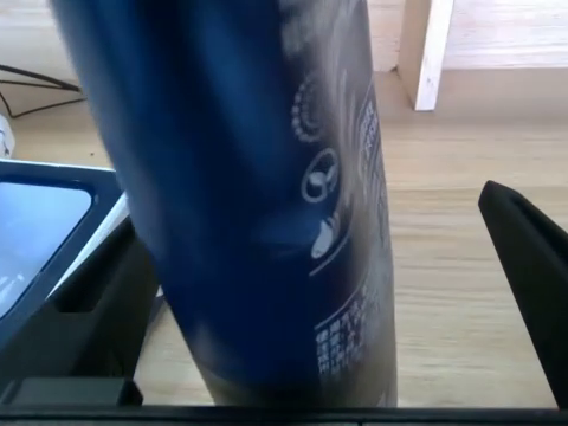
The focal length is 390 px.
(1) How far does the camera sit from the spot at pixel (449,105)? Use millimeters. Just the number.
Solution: 357
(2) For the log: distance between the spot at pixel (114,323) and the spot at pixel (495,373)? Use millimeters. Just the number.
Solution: 165
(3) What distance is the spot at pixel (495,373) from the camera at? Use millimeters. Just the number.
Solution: 171
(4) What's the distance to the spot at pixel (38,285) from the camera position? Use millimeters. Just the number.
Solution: 145
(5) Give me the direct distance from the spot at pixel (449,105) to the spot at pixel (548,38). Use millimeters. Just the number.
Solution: 128
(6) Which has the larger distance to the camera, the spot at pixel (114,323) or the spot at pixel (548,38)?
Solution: spot at pixel (548,38)
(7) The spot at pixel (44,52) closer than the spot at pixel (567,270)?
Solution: no
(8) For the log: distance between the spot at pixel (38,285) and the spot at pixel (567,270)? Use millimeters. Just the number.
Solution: 164
